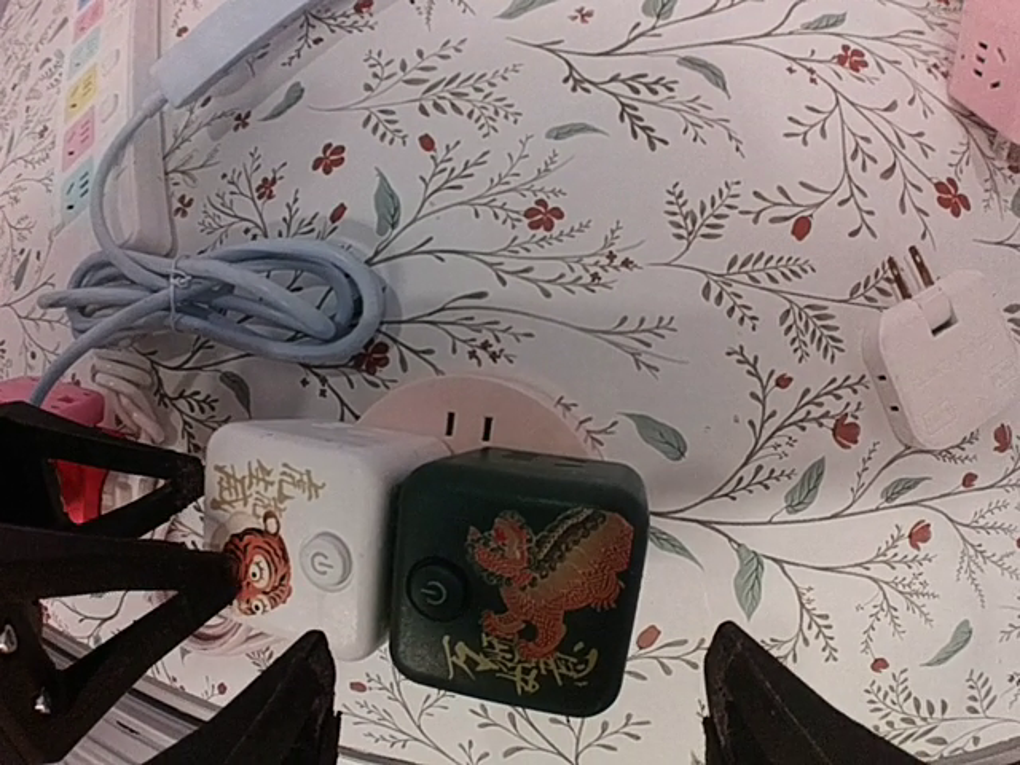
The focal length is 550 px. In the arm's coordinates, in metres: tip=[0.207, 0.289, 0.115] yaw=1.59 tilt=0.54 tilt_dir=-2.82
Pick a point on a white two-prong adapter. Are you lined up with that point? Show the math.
White two-prong adapter: at (941, 351)
Going straight down, the gripper lands at: (532, 628)
Gap right in the image ≈ 0.145 m
Gap up in the image ≈ 0.064 m
Image right, in the arm's axes = (cos(yaw), sin(yaw)) = (cos(1.59), sin(1.59)) = (-0.019, 1.000)
Image up, in the arm's axes = (-sin(yaw), cos(yaw)) = (-1.000, -0.019)
Move = gap right × image right + gap up × image up = 0.145 × (-0.019, 1.000) + 0.064 × (-1.000, -0.019) = (-0.067, 0.144) m
New position = tip + move = (0.207, 0.289) + (-0.067, 0.144) = (0.140, 0.433) m
Length of the move = √((-0.067)² + 0.144²) = 0.159 m
Lined up (within 0.02 m)? 0.159 ≥ 0.02, so no
